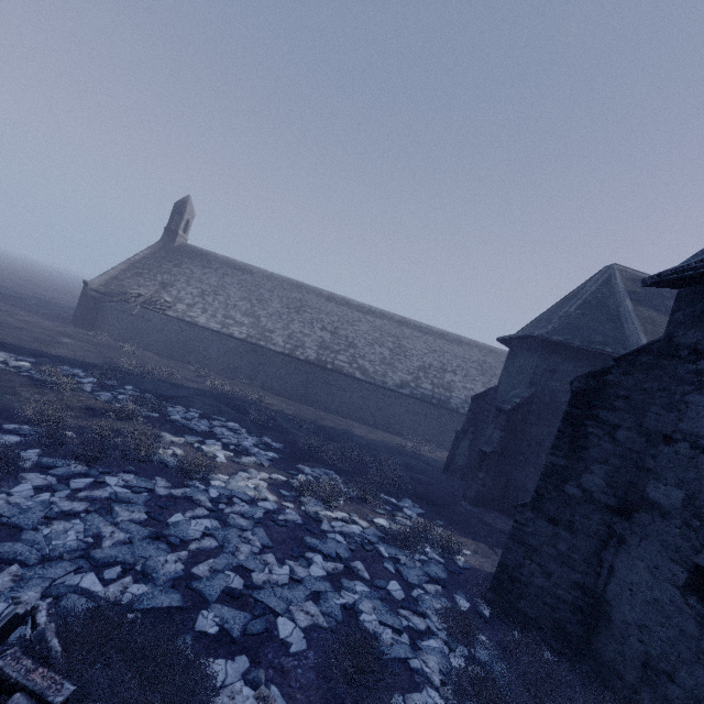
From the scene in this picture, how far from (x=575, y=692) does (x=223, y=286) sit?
28916 millimetres

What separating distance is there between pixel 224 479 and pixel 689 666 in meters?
8.82

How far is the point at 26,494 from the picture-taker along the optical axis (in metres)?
5.95

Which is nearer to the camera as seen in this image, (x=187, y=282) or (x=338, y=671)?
(x=338, y=671)

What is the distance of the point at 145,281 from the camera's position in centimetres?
2673

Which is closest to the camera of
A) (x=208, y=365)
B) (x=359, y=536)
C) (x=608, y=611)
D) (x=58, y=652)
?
(x=58, y=652)

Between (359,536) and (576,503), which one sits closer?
(576,503)

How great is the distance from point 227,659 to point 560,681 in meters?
5.17

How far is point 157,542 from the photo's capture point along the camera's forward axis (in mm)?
5801

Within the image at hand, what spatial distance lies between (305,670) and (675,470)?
6278 mm

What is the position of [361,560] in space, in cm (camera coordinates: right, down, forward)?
(20, 441, 745)

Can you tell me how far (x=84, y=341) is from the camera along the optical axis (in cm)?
2055

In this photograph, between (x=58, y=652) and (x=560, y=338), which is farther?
(x=560, y=338)

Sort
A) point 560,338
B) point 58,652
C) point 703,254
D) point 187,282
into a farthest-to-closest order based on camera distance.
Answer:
point 187,282 → point 560,338 → point 703,254 → point 58,652

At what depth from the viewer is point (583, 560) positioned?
21.1 ft

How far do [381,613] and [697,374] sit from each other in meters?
6.58

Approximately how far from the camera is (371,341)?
93.0 ft

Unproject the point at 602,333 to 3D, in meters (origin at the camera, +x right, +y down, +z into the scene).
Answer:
(9.60, -0.70, 13.51)

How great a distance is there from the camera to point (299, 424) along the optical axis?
17234 millimetres

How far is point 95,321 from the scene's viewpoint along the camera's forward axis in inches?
982

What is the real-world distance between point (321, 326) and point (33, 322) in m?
18.1

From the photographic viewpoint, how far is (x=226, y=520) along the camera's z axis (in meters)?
7.10

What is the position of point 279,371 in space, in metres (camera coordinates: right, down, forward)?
(-5.13, 1.37, 25.08)
